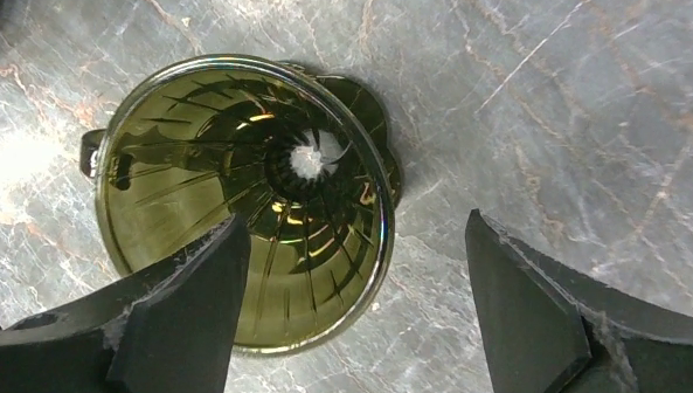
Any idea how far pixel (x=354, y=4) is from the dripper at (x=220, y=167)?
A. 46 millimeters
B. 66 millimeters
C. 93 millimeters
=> C. 93 millimeters
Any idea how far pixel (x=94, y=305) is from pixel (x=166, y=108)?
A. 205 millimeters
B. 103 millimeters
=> B. 103 millimeters
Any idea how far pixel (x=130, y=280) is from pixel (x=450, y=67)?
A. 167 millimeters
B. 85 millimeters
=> A. 167 millimeters
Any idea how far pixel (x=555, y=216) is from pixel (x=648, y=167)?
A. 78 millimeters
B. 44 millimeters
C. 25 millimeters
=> B. 44 millimeters
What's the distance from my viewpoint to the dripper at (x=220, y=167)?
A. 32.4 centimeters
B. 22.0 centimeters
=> B. 22.0 centimeters
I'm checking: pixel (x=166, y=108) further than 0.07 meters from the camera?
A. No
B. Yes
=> B. Yes
